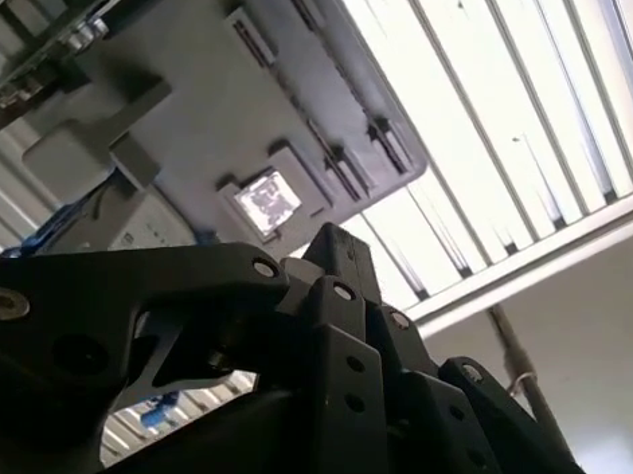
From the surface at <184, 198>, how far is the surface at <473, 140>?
21.1 centimeters
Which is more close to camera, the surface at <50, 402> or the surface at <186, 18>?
the surface at <50, 402>
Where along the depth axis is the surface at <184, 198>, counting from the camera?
39.2 centimeters
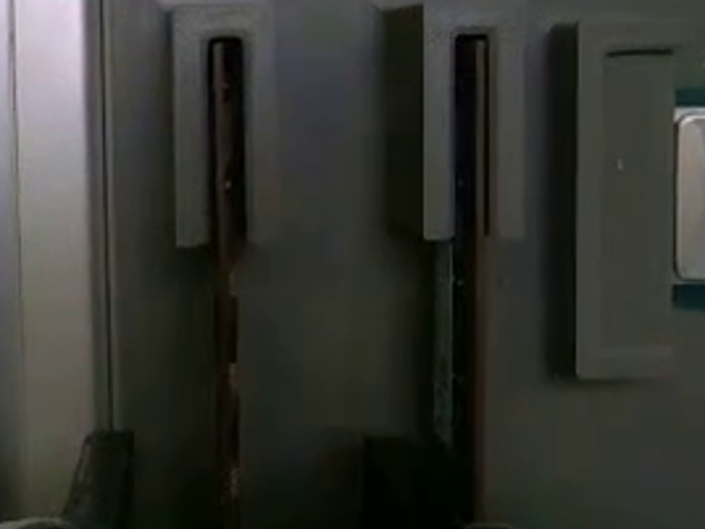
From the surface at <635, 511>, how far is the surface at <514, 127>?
7.7 centimeters
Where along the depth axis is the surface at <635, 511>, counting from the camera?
19.6 centimeters
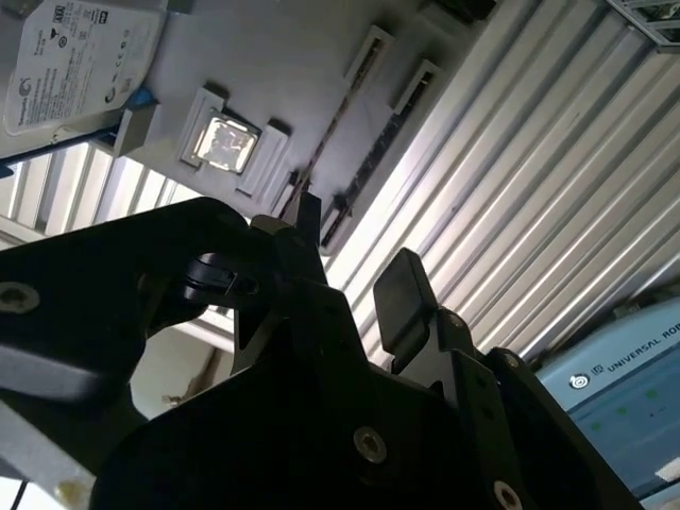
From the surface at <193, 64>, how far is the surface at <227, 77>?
2.3 centimeters
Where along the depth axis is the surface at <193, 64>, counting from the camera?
27.0 centimeters
